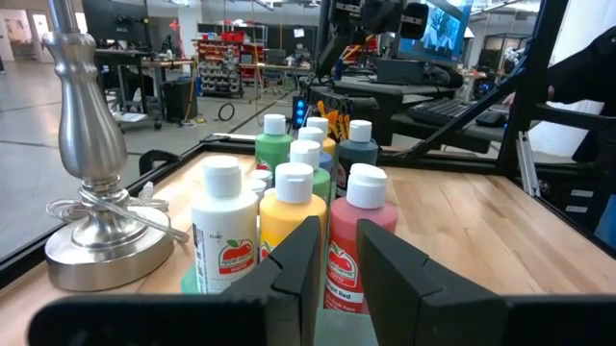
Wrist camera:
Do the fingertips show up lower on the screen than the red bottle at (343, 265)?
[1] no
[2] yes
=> 1
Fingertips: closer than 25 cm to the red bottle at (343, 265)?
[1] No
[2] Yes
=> 2
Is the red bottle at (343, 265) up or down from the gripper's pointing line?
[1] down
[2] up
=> 1
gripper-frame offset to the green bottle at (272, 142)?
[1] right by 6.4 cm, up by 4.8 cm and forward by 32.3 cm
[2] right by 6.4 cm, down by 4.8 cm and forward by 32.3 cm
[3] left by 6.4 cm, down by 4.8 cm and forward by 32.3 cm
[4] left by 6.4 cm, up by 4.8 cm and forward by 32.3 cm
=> 3
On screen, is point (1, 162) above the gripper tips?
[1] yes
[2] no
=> 1
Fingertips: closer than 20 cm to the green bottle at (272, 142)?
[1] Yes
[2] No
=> 2
